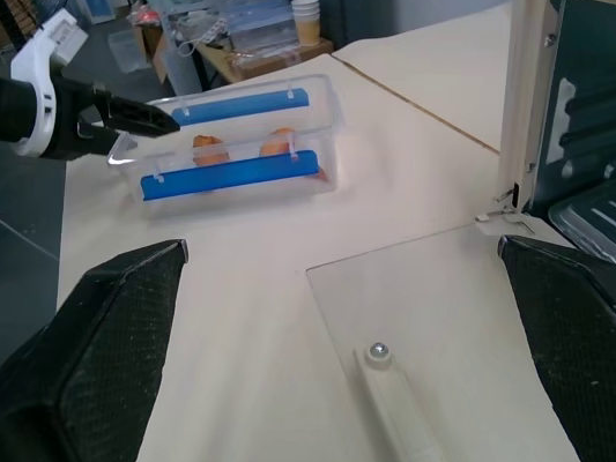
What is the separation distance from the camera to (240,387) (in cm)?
27.4

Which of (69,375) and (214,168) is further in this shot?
(214,168)

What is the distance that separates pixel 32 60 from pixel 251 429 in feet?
1.052

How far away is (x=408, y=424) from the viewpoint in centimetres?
22.5

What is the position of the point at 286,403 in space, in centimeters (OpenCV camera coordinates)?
(-1.2, 9.7, 26.0)

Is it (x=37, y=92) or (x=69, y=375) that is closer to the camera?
(x=69, y=375)

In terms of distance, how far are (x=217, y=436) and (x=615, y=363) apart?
23.1 cm

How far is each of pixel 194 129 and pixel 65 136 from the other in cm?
14.5

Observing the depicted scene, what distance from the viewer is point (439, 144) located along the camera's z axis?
17.36 inches

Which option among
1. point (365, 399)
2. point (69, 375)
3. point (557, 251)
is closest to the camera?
point (69, 375)

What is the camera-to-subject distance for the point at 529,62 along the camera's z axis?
24.1cm

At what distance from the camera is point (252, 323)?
12.19 inches

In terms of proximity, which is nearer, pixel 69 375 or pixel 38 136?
pixel 69 375

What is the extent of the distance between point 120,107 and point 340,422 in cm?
31.0

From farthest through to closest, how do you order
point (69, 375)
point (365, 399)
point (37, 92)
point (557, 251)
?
point (37, 92)
point (365, 399)
point (557, 251)
point (69, 375)

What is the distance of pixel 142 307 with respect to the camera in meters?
0.080

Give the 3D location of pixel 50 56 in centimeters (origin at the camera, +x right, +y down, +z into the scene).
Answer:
(-20.8, -14.2, 36.8)

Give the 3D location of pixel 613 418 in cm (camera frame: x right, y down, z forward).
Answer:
(4.4, 2.7, 6.5)

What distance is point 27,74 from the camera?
13.96 inches

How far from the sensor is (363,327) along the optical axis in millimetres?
291

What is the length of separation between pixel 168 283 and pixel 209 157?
0.291 metres

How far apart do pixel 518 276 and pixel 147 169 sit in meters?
0.333

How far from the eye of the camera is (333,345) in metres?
0.285
